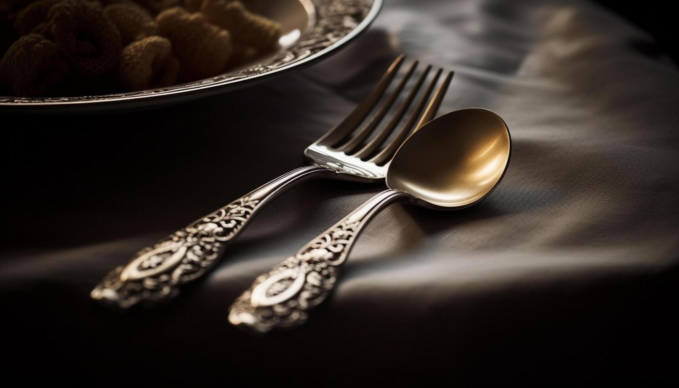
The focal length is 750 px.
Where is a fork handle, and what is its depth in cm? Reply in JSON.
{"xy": [192, 248], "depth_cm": 23.6}
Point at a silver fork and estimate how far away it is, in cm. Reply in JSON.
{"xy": [237, 215], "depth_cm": 25.0}
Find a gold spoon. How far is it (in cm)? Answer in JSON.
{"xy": [410, 179], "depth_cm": 28.6}
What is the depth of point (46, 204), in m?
0.268
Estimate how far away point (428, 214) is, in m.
0.273
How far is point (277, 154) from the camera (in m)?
0.307
